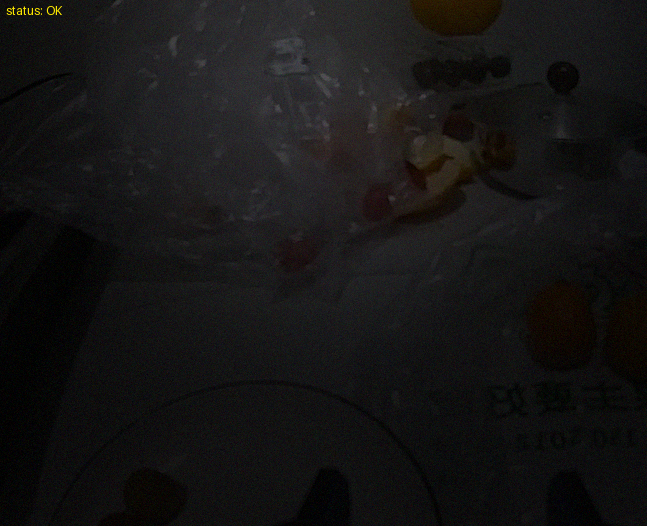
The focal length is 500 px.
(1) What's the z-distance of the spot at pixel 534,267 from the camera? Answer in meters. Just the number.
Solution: 0.247
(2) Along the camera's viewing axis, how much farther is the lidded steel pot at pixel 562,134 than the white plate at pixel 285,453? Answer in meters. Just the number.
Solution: 0.146
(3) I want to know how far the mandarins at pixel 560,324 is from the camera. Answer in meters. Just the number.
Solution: 0.216
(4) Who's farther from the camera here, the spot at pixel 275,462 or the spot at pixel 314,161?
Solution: spot at pixel 314,161
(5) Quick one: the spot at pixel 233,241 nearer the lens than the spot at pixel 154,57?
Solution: no
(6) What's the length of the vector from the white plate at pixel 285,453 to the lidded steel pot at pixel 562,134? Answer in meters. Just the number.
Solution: 0.313
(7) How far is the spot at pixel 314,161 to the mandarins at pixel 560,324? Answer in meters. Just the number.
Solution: 0.196
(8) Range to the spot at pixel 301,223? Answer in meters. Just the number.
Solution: 0.341
